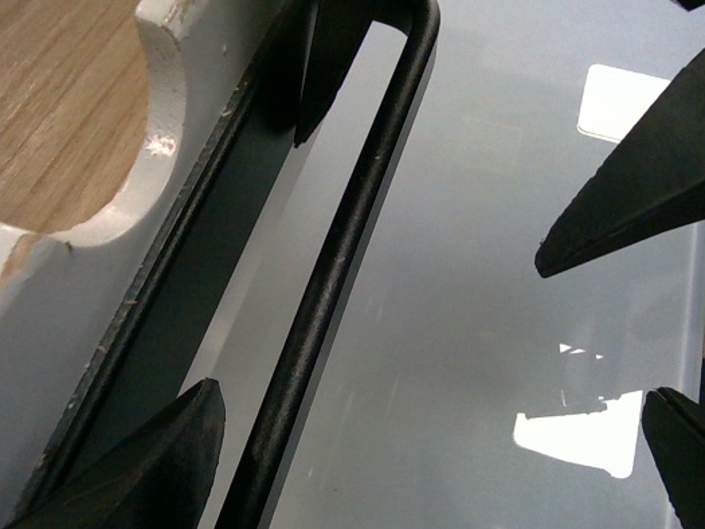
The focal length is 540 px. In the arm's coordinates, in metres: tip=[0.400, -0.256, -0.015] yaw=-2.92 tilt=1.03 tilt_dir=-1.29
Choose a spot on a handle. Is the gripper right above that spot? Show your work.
Handle: pixel (340, 257)
Going straight down, the gripper lands at: (421, 507)
Gap right in the picture ≈ -0.015 m
Gap up in the picture ≈ 0.024 m
Picture right, in the arm's axes = (cos(yaw), sin(yaw)) = (cos(-2.92), sin(-2.92)) = (-0.976, -0.220)
Picture up, in the arm's axes = (-sin(yaw), cos(yaw)) = (0.220, -0.976)
Move = gap right × picture right + gap up × picture up = -0.015 × (-0.976, -0.220) + 0.024 × (0.220, -0.976) = (0.020, -0.020) m
Target = tip + move = (0.400, -0.256) + (0.020, -0.020) = (0.420, -0.276) m
Length of the move = √(0.020² + (-0.020)²) = 0.028 m
Lined up (within 0.02 m)? 0.028 ≥ 0.02, so no
